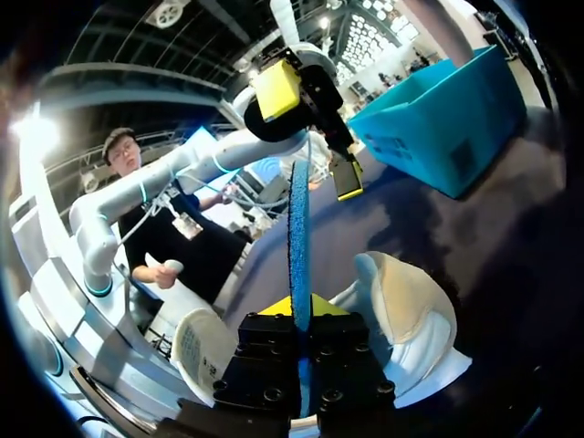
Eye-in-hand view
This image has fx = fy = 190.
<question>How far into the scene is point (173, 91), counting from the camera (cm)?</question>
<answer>Approximately 342.0 cm.</answer>
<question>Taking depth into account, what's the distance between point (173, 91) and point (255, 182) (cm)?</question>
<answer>That's roughly 399.1 cm.</answer>
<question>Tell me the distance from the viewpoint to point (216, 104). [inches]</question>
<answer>201.8 in or so.</answer>
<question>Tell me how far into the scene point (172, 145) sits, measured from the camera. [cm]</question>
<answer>Close to 480.4 cm.</answer>
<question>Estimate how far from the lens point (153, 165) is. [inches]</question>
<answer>17.8 in from the camera.</answer>
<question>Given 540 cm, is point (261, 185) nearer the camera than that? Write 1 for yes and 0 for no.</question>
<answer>1</answer>
